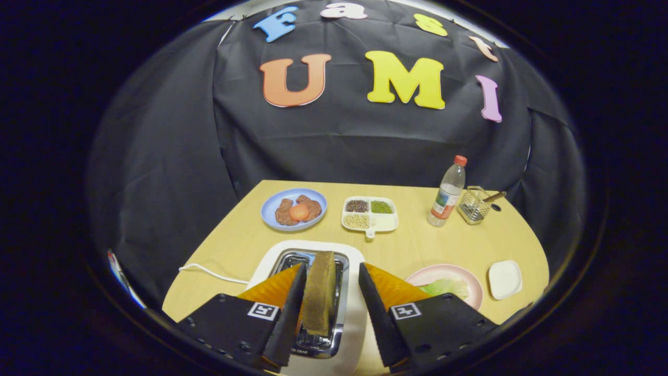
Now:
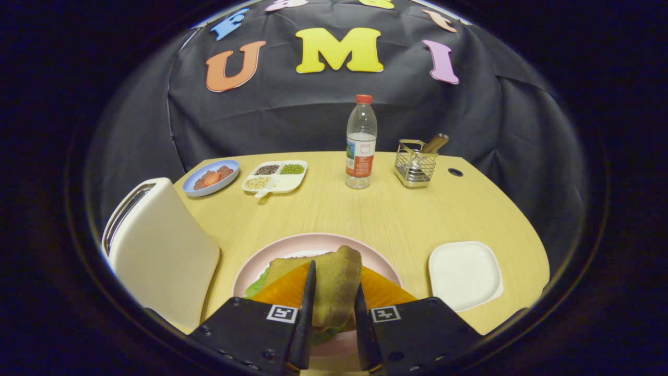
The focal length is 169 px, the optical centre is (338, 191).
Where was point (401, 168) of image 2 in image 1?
[464, 209]
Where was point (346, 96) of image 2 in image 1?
[413, 132]
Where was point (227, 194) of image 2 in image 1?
[324, 229]
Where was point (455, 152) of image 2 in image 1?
[492, 184]
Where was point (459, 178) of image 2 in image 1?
[498, 213]
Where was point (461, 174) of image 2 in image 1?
[500, 209]
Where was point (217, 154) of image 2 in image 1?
[277, 175]
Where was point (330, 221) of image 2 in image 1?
[430, 255]
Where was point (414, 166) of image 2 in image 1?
[475, 208]
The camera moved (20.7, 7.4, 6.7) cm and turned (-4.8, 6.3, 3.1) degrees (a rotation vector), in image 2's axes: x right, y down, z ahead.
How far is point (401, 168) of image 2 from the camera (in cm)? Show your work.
Match in image 1: (464, 209)
Lens distortion: too large to triangulate
Depth by eye: about 41.3 cm
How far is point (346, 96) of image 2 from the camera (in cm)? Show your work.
Match in image 1: (413, 132)
Lens distortion: too large to triangulate
Depth by eye: about 57.9 cm
